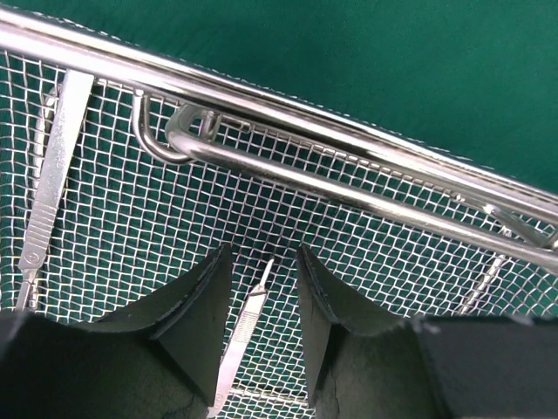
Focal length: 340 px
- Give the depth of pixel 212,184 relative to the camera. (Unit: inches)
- 6 inches
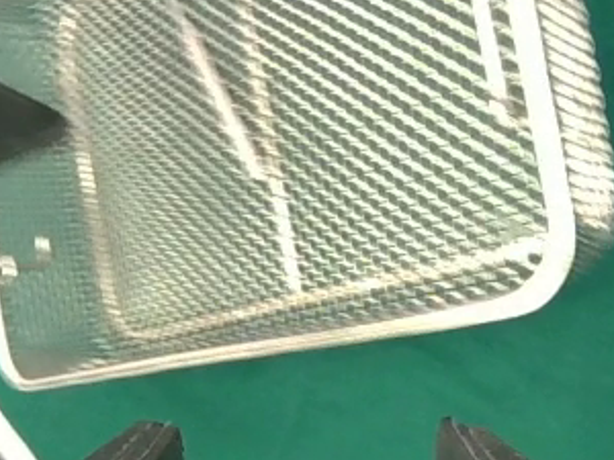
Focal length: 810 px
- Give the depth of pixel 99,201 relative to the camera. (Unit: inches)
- 20 inches
